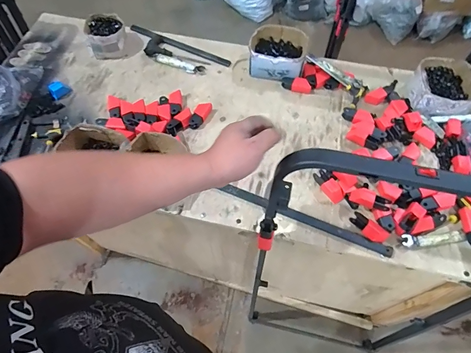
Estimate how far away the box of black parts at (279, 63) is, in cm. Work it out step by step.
Edge pixels: (249, 52), (307, 52)
Real span ~ 17.4 cm
Apparent span = 307 - 249 = 58 px
Focal length ~ 330 px
Distance = focal length * real span / apparent span = 330 * 17.4 / 58 = 99.0 cm
